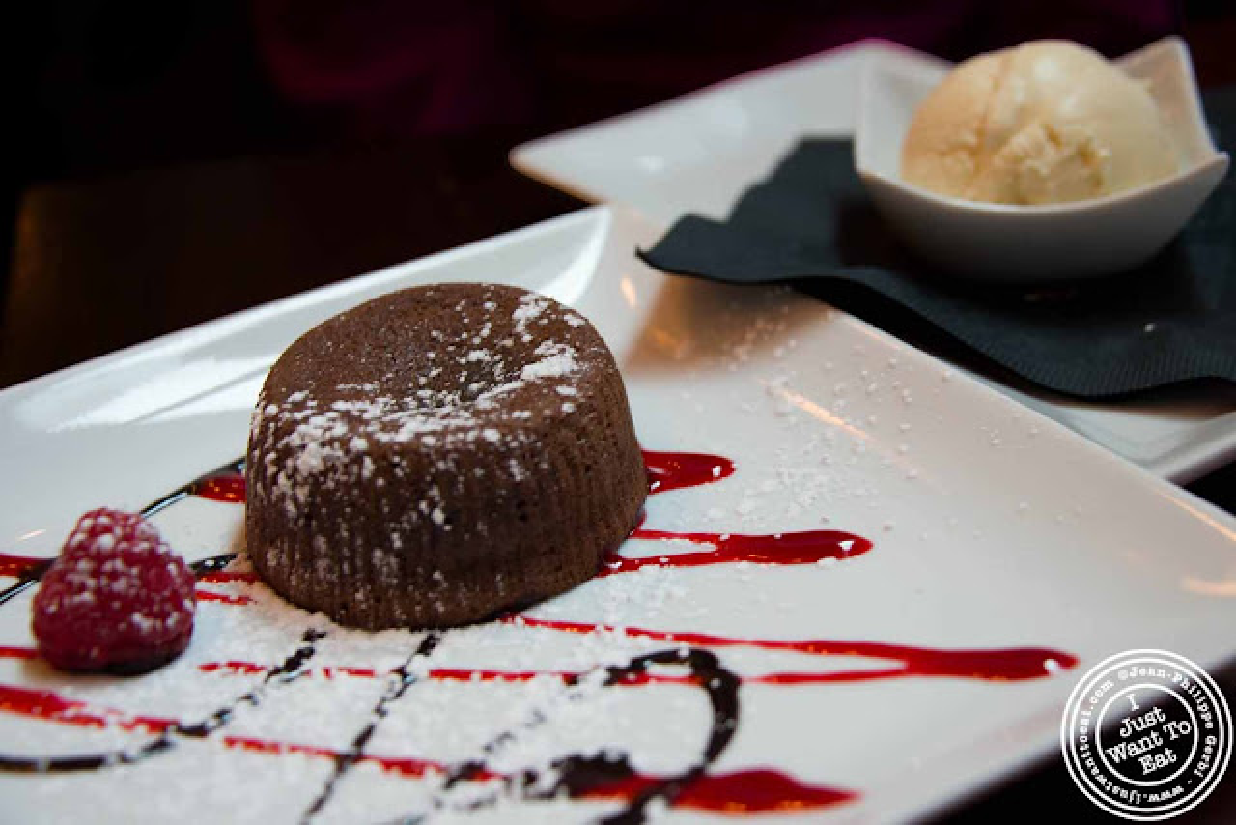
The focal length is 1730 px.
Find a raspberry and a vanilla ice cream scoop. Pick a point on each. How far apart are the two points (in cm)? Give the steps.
Raspberry: at (114, 597), depth: about 30.7 cm
Vanilla ice cream scoop: at (1038, 128), depth: about 39.4 cm
Difference in the image plane: about 21.0 cm
Depth difference = 39.4 - 30.7 = 8.7 cm
Distance = sqrt(difference in the image plane^2 + depth difference^2) = sqrt(21.0^2 + 8.7^2) = 22.7 cm
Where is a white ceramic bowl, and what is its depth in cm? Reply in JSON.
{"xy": [1036, 227], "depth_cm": 38.5}
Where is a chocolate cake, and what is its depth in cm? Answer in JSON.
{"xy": [439, 458], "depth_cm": 31.8}
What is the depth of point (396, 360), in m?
0.347
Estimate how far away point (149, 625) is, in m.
0.308
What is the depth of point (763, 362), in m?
0.380
